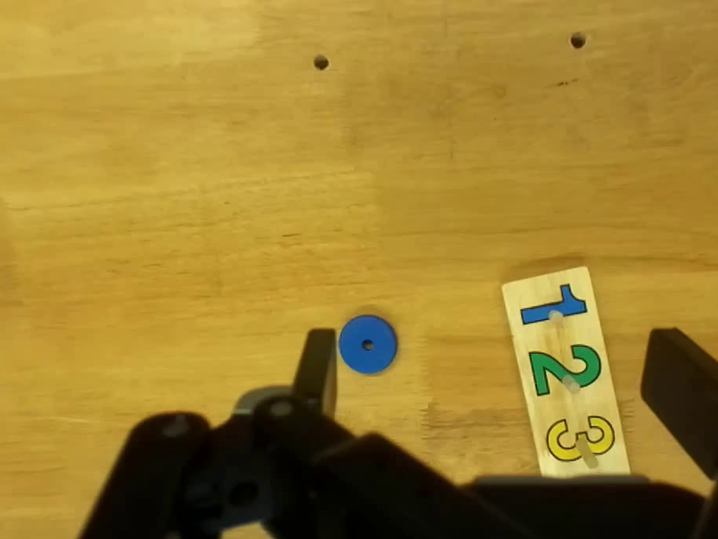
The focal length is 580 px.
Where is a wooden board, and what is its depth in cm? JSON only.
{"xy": [559, 345], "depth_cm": 36.8}
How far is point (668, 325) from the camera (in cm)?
36.3
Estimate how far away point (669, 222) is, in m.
0.358
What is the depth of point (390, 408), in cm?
38.8
